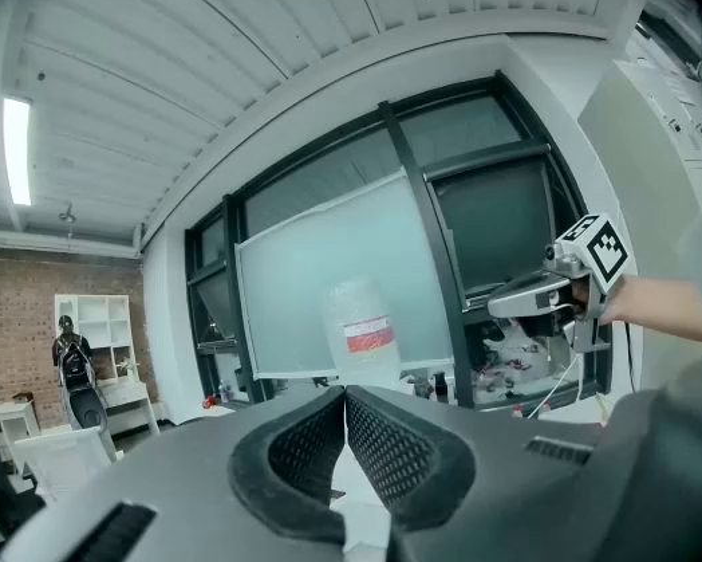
(1) Along the optical axis, what's the offset from the distant bottle at [363, 334] to the point at [499, 342]?
Solution: That's about 0.42 metres.
(2) Along the optical axis, what's the offset from the point at [335, 370] to the point at [190, 297]?
Solution: That's about 0.64 metres.
(3) Along the optical axis, what's the offset from the point at [240, 184] to the point at [198, 226]?
Solution: That's about 0.40 metres.
(4) What depth would a depth sensor at the camera report for the point at [287, 124]?
Solution: It's roughly 1.28 metres from the lens.
(5) Can you tell how far the point at [287, 321] is from the camera?
Solution: 1.57 metres or so.
